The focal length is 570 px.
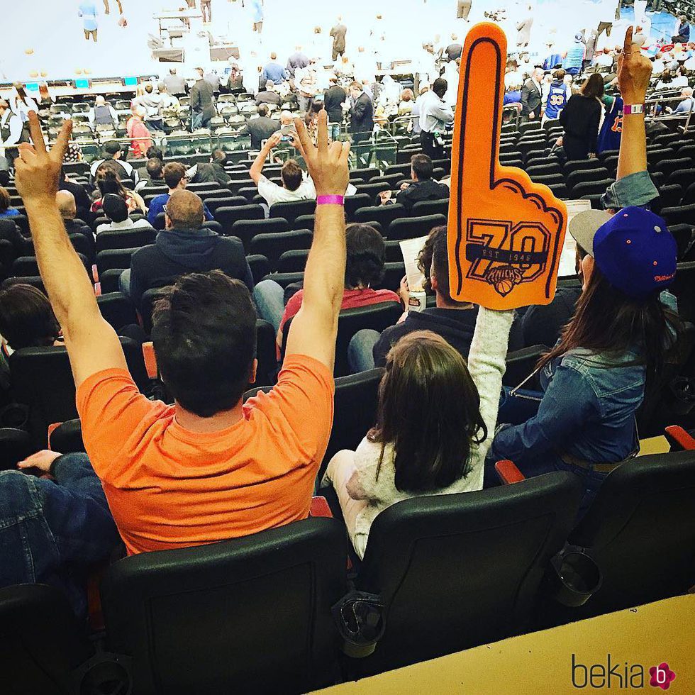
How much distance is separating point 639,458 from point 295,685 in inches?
37.6

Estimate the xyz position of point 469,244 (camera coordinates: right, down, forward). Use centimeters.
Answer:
(23, -19, 108)

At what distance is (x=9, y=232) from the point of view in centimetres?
390

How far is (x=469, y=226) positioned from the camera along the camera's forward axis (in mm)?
1053

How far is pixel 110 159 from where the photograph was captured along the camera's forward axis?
23.9 ft

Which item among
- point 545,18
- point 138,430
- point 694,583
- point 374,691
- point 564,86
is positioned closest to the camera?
point 138,430

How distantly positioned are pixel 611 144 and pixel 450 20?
10643mm

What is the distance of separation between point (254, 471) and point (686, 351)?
1811mm

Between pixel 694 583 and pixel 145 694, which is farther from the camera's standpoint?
pixel 694 583

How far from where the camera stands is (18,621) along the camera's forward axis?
3.14ft

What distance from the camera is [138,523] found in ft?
3.58

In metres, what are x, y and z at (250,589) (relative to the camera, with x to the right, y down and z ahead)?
(-0.19, 0.47, 1.10)

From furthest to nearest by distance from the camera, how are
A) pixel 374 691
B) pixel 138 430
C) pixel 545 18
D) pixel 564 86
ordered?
pixel 545 18, pixel 564 86, pixel 374 691, pixel 138 430

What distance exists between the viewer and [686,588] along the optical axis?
1.61 m

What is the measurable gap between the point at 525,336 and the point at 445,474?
49.5 inches

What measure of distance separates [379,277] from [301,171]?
97.6 inches

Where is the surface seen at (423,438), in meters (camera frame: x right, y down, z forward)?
(0.17, 0.21, 1.31)

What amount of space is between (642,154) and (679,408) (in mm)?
925

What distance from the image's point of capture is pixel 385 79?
41.8ft

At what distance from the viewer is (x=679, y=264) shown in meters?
2.62

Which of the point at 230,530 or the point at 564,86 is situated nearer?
the point at 230,530

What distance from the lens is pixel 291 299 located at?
254 cm

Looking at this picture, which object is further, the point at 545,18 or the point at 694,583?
the point at 545,18
